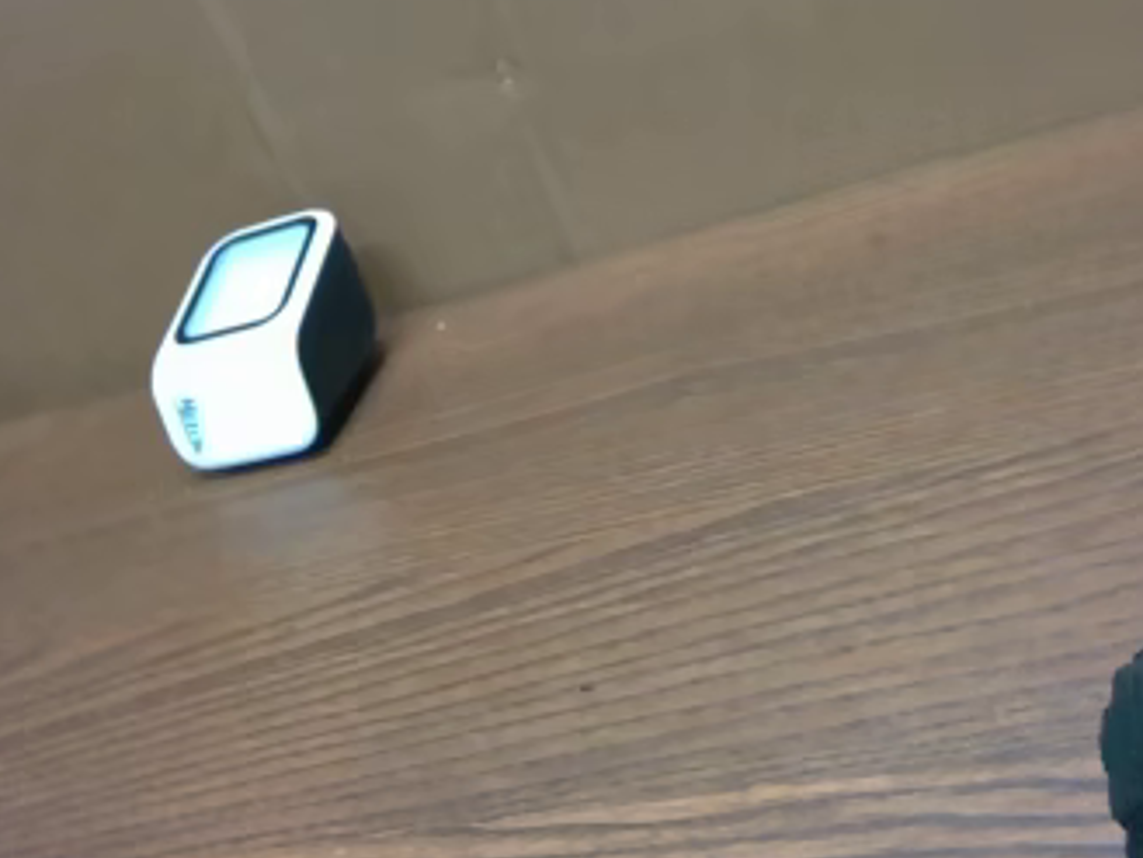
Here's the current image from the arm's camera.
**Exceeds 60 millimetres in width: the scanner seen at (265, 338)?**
Yes

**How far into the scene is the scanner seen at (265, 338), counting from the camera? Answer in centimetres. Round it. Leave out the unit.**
56

